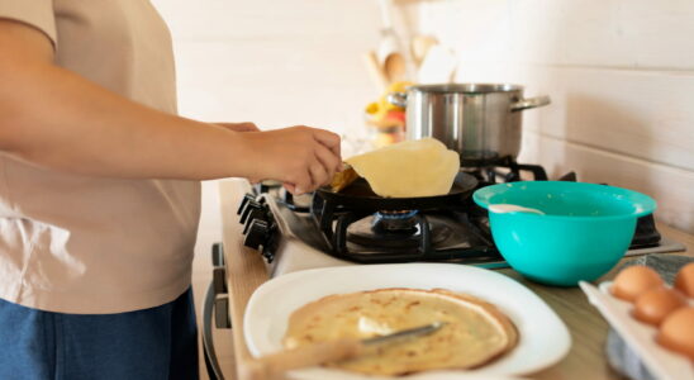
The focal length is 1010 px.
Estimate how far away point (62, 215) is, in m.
1.289
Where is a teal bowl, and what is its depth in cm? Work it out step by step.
Position in the image: (564, 227)
Opposite edges: (490, 227), (650, 213)
Size in pixels = √((650 − 490)² + (227 − 213)²) = 161 px
True size ≈ 18.7 cm
Depth = focal length × true size ÷ size in pixels = 1010 × 18.7 ÷ 161 = 117.3 cm
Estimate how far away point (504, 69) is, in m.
2.067
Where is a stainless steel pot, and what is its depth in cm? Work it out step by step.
Position in the image: (469, 118)
Opposite edges: (389, 100), (521, 124)
Size in pixels = √((521 − 389)² + (124 − 100)²) = 134 px
True size ≈ 21.8 cm
Depth = focal length × true size ÷ size in pixels = 1010 × 21.8 ÷ 134 = 164.3 cm
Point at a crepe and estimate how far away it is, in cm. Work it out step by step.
Position in the image: (405, 312)
Opposite edges: (289, 322), (517, 335)
Size in pixels = √((517 − 289)² + (335 − 322)²) = 228 px
True size ≈ 24.0 cm
Depth = focal length × true size ÷ size in pixels = 1010 × 24.0 ÷ 228 = 106.3 cm
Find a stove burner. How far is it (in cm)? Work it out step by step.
Position in the image: (397, 231)
Opposite edges: (347, 232), (452, 229)
Size in pixels = √((452 − 347)² + (232 − 229)²) = 105 px
True size ≈ 14.5 cm
Depth = focal length × true size ÷ size in pixels = 1010 × 14.5 ÷ 105 = 139.5 cm
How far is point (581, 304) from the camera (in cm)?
116.1
